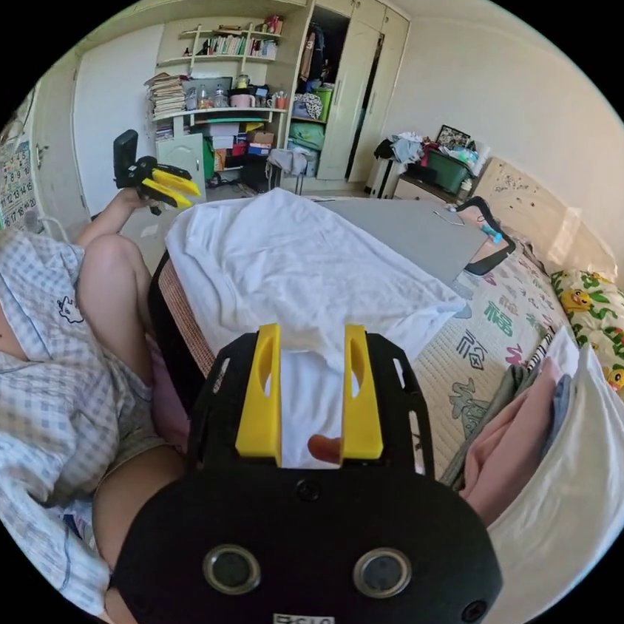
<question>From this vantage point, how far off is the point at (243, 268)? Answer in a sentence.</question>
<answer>The distance between the lens and the point at (243, 268) is 35.0 cm.</answer>
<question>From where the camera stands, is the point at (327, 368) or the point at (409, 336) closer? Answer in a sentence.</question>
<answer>Between the point at (327, 368) and the point at (409, 336), the one that comes first in depth is the point at (327, 368).</answer>
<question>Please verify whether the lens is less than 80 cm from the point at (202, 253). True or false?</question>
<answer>true</answer>
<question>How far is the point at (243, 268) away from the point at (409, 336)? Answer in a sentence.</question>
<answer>As the crow flies, the point at (243, 268) to the point at (409, 336) is 29.8 cm.</answer>
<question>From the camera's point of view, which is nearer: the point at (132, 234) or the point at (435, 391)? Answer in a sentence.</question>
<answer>Comparing the point at (132, 234) and the point at (435, 391), the smaller distance from the camera belongs to the point at (435, 391).</answer>
